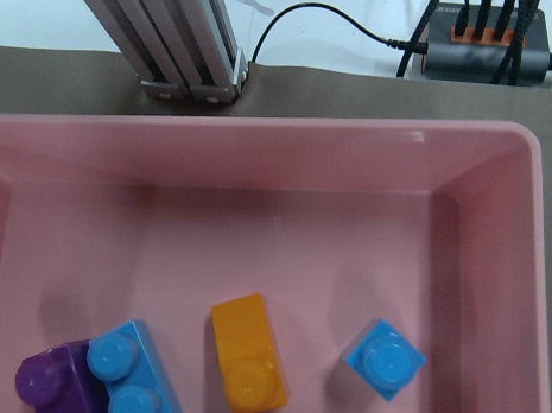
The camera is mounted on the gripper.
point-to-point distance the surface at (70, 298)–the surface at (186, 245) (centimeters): 8.5
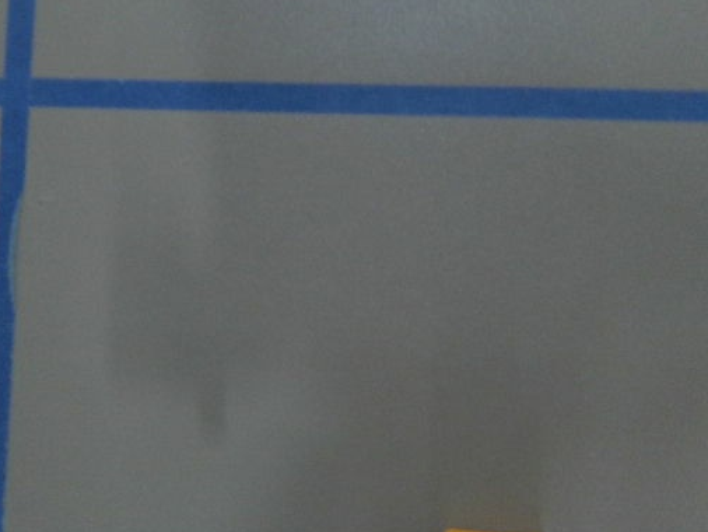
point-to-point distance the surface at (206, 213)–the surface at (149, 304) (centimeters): 3.6
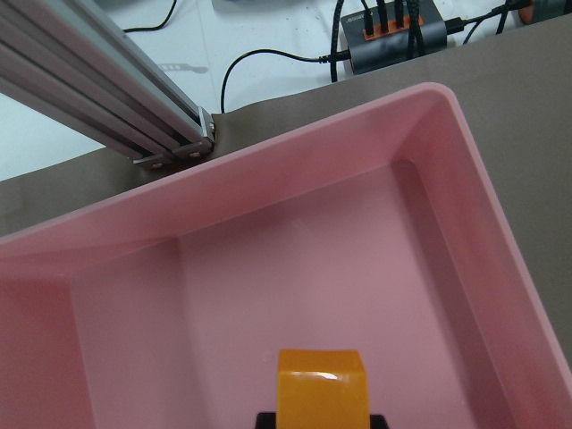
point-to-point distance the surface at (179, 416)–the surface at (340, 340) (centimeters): 13.7
